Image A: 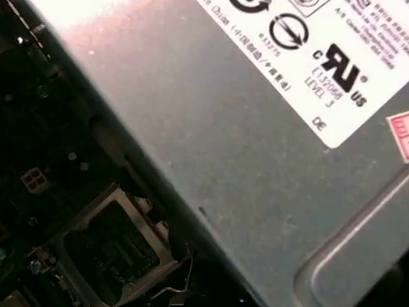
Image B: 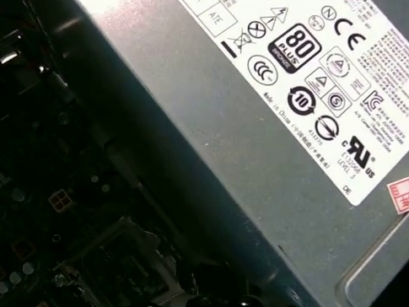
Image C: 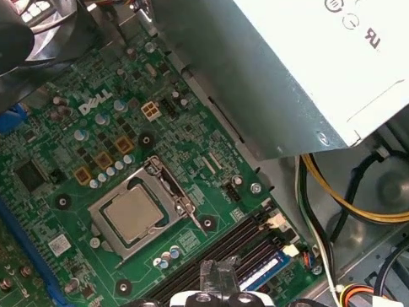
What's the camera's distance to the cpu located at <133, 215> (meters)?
0.235 m.
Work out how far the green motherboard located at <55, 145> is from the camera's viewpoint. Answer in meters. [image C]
0.241 m.
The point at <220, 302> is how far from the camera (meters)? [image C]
0.111 m.
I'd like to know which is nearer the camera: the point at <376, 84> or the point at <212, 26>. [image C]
The point at <376, 84>.
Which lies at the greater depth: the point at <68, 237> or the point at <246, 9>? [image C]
The point at <68, 237>.
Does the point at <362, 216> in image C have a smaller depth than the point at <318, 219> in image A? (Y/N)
N.
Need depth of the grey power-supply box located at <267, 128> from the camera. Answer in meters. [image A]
0.045 m.
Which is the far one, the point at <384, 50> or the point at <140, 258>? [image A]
The point at <140, 258>.
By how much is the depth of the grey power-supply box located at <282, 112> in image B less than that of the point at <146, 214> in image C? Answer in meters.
0.162 m.
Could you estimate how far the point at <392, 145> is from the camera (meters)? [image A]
0.047 m.
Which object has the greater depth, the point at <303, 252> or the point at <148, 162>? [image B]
The point at <148, 162>.
